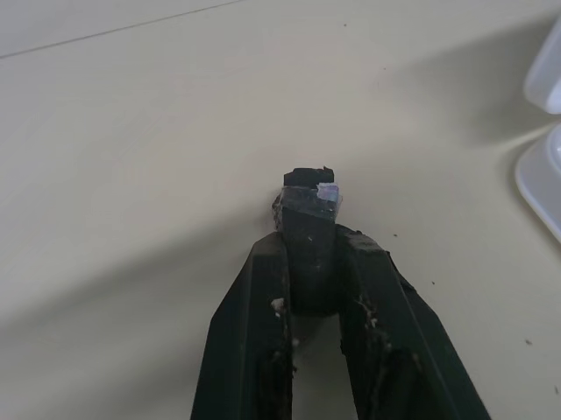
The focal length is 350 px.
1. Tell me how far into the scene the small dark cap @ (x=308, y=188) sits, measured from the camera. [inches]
3.8
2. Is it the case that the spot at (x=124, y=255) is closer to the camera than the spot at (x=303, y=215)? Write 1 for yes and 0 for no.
0
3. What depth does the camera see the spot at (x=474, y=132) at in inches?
5.4
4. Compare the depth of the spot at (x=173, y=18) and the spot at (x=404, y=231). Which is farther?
spot at (x=173, y=18)
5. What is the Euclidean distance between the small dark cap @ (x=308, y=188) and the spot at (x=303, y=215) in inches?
0.4
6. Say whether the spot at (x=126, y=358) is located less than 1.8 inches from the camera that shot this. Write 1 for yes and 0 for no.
0
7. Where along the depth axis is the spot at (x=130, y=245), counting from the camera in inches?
4.5
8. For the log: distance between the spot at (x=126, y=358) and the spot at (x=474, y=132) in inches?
5.8
